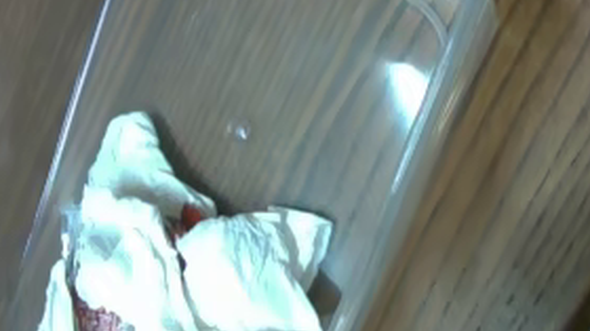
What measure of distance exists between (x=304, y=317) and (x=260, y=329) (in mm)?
17

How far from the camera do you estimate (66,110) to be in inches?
12.99

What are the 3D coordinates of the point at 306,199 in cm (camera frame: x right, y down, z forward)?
(0.5, 1.4, 28.4)

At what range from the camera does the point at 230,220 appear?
10.39 inches

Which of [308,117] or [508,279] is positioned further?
[308,117]

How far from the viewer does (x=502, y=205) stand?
25.3 centimetres

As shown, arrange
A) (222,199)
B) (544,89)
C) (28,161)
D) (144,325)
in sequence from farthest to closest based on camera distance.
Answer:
(28,161) > (222,199) > (144,325) > (544,89)

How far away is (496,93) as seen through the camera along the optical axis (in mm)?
253

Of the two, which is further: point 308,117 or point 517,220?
point 308,117

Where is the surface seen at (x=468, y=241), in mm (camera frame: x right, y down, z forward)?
(68, 29, 258)

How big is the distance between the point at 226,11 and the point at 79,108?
0.084 metres

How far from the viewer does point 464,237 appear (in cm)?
25.9

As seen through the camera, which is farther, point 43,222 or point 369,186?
point 43,222

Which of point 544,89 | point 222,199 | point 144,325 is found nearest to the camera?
point 544,89

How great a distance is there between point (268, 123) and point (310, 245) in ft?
0.178

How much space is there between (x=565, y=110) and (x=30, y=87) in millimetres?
227

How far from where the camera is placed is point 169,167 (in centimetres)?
29.4

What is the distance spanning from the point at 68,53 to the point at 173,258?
0.112 meters

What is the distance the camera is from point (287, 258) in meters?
0.265

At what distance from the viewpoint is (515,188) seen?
251mm

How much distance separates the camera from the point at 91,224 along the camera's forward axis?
10.93 inches

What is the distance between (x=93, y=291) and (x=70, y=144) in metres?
0.084

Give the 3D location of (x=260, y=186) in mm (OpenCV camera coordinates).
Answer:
(-14, 9, 293)
